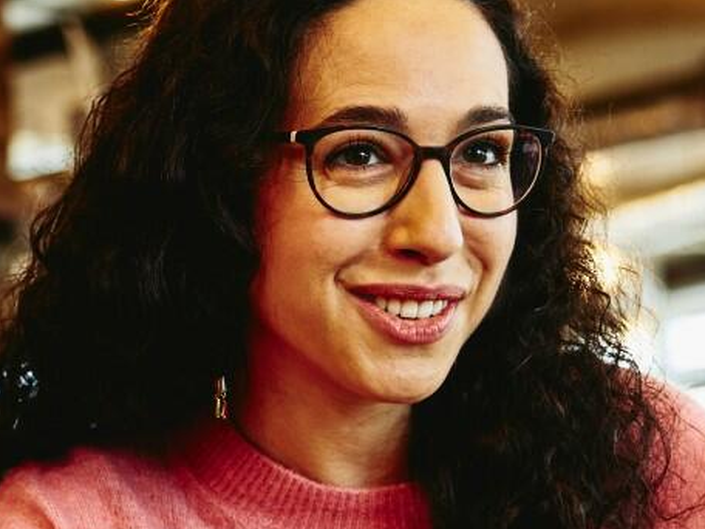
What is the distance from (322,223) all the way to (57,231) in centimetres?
29

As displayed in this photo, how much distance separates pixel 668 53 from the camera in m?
9.38

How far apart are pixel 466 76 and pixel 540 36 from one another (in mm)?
239

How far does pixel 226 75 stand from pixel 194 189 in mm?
102

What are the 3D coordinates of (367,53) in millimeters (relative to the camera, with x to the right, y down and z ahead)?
(12, -175, 1640)

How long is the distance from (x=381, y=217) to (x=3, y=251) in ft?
12.6

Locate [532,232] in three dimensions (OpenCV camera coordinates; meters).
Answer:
(0.16, -0.03, 1.82)

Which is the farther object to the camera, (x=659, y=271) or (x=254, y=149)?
(x=659, y=271)

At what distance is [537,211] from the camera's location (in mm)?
1819

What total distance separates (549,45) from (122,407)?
1.75ft

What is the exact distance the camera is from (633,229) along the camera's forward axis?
36.6 ft

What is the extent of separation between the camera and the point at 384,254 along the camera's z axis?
1.59 meters

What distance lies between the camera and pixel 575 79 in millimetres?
1953

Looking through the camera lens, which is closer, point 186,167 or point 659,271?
point 186,167

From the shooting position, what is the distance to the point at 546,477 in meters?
1.67

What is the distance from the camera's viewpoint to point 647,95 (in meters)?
9.42

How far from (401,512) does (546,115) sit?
40 cm

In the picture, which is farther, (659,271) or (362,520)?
(659,271)

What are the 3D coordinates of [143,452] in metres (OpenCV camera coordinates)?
(-0.18, 0.16, 1.72)

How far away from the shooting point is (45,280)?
177 centimetres

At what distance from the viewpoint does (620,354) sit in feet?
5.97
